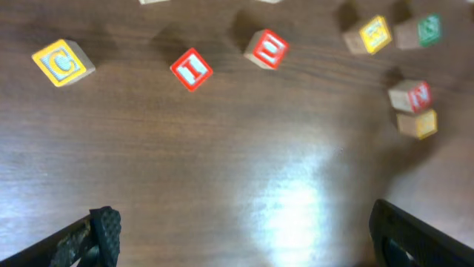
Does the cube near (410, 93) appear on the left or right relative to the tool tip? right
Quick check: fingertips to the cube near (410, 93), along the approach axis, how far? 23.1 cm
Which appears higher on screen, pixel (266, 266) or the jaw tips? the jaw tips
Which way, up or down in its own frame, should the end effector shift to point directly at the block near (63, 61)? up
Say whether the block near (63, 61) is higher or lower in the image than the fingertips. higher
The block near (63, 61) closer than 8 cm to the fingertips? no
